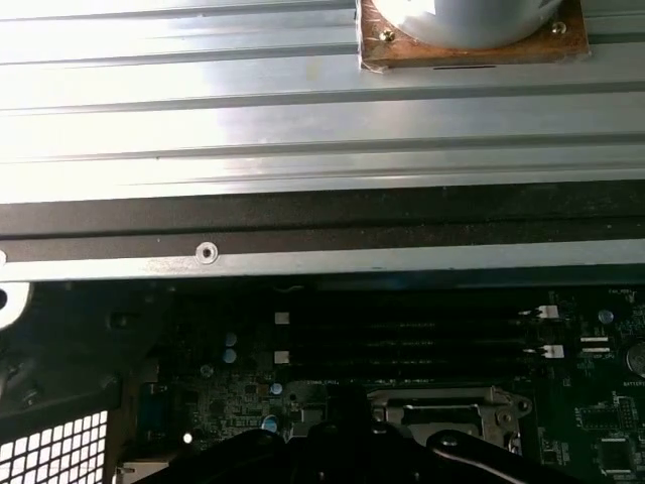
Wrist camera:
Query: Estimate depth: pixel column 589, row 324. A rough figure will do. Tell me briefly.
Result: That's 22 cm.
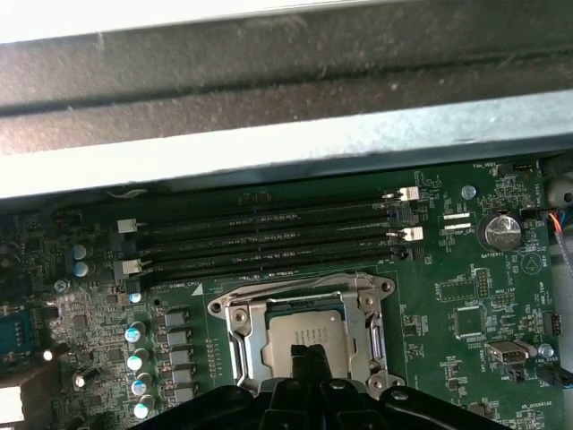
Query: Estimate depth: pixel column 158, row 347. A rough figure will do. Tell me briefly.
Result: That's 19 cm.
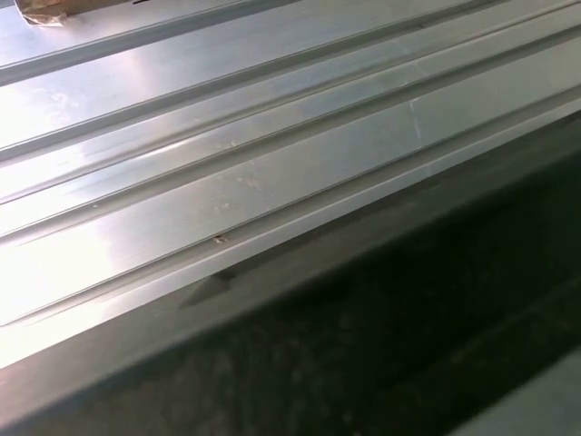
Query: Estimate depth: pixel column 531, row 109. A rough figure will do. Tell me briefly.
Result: That's 25 cm.
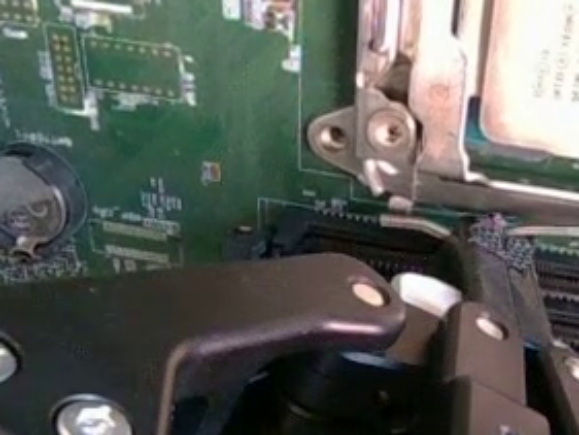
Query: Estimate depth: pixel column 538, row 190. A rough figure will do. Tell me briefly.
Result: That's 14 cm.
